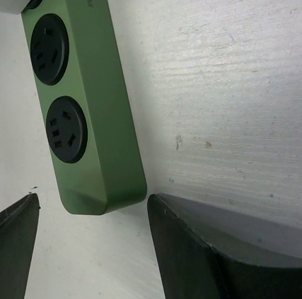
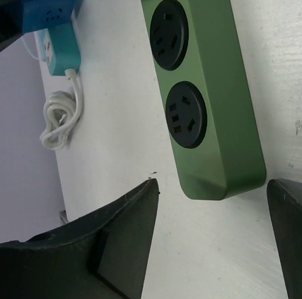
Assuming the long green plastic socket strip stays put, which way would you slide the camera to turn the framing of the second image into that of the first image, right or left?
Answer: right
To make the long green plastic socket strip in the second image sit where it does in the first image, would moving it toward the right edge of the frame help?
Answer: no
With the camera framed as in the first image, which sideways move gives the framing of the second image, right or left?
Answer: left
